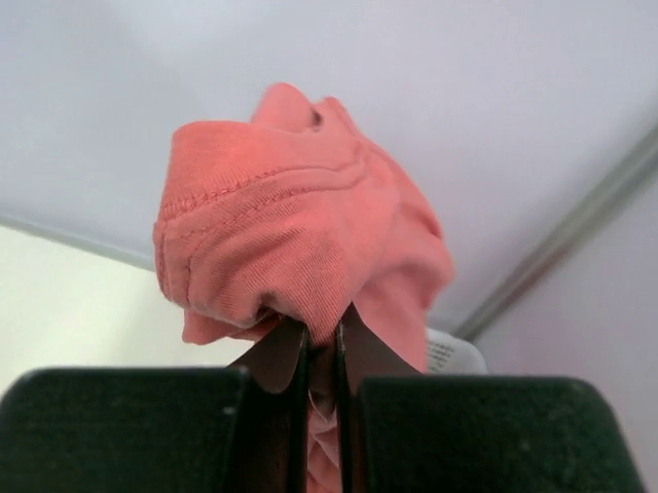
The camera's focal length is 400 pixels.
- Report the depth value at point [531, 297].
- Point [531, 297] appears at a camera distance of 606 mm.
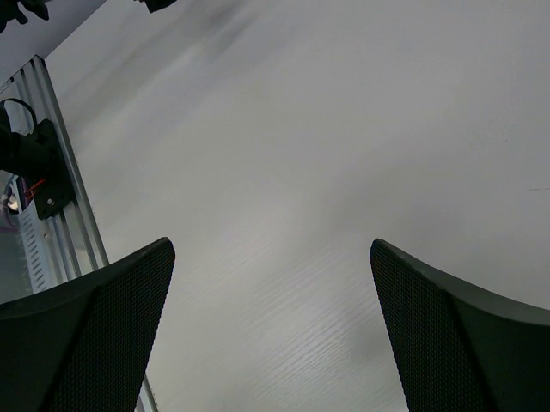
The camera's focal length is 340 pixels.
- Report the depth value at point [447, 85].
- Point [447, 85] appears at a camera distance of 353 mm.
